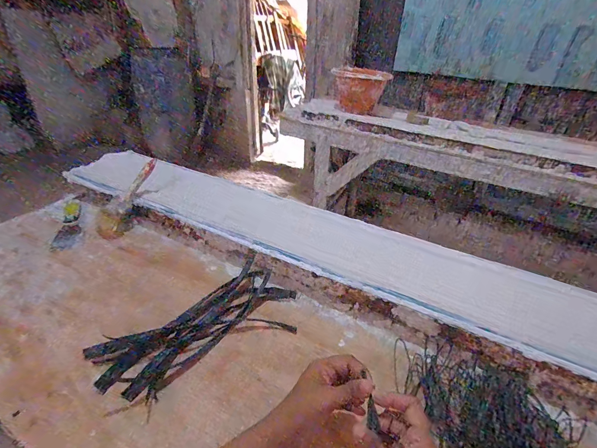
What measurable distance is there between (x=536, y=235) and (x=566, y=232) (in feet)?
0.29

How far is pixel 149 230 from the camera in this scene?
27.53 inches

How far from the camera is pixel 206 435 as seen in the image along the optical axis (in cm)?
38.4

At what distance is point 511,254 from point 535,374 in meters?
0.97

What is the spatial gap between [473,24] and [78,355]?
232.2 cm

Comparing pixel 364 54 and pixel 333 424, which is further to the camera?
pixel 364 54

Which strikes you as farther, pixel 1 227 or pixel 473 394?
pixel 1 227

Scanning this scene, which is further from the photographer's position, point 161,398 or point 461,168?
point 461,168

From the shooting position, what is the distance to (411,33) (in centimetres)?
196.8

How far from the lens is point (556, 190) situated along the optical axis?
1.15 metres

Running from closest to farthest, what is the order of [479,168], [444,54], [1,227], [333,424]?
1. [333,424]
2. [1,227]
3. [479,168]
4. [444,54]

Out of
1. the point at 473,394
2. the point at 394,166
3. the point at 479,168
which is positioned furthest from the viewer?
the point at 394,166

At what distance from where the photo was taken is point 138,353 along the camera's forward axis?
0.45m

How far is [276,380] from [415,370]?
0.20 metres

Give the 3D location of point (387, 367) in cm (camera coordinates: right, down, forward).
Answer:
(13.0, 21.0, 46.8)

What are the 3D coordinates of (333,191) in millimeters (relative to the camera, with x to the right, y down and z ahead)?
(175, -163, 1598)

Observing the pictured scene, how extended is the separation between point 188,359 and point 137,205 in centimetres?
39.7

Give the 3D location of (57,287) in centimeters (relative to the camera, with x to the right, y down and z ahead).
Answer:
(-42.2, 11.1, 56.2)

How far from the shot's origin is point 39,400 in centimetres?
40.0

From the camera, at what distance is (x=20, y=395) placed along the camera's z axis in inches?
15.86

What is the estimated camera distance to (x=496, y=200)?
1273 millimetres

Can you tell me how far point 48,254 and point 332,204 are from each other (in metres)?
1.23

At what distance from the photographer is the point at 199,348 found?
18.58 inches
